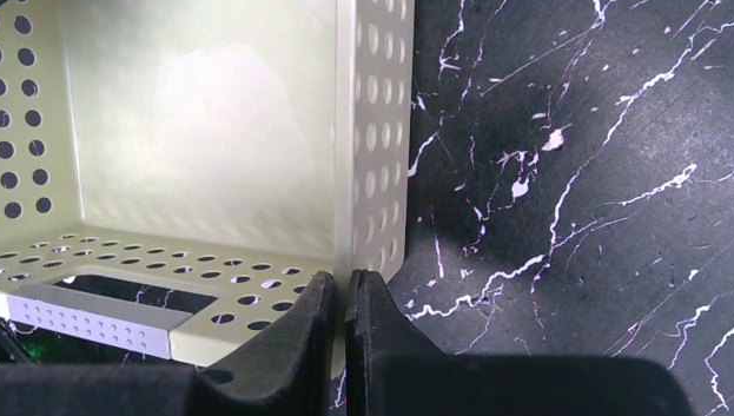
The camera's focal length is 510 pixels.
Give me the depth of the surface at [563, 327]. I need it in cm.
Answer:
I'd say 20.3cm.
Give me the depth of the surface at [683, 189]. I need it in cm.
Answer:
I'd say 18.0cm.
Give me the depth of the surface at [421, 20]. I need it in cm.
Answer:
I'd say 20.4cm.
Give me the depth of the surface at [561, 189]. I need it in cm.
Answer:
I'd say 19.5cm.
